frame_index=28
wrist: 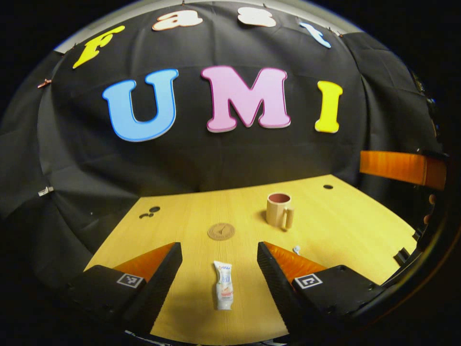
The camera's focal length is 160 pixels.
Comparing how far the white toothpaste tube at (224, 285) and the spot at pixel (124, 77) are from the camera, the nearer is the white toothpaste tube at (224, 285).
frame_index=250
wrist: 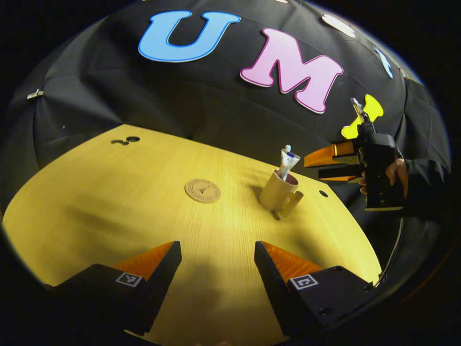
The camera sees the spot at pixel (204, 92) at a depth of 18.2 inches.
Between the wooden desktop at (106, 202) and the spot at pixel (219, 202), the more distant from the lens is the spot at pixel (219, 202).
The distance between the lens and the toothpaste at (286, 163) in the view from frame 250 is 13.8 inches.
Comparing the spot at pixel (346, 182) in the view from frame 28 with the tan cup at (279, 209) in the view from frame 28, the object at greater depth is the spot at pixel (346, 182) in the view from frame 28.
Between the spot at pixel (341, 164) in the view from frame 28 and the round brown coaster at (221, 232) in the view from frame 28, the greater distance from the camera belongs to the spot at pixel (341, 164) in the view from frame 28.
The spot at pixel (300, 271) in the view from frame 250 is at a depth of 3.2 inches.
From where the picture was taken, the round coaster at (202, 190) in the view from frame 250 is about 14.3 inches away.
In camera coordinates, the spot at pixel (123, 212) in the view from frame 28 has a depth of 24.2 inches.
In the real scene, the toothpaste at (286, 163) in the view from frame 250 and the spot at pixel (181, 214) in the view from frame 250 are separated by 10.5 inches, point to point.
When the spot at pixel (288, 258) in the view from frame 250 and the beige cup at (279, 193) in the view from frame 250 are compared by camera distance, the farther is the beige cup at (279, 193) in the view from frame 250.
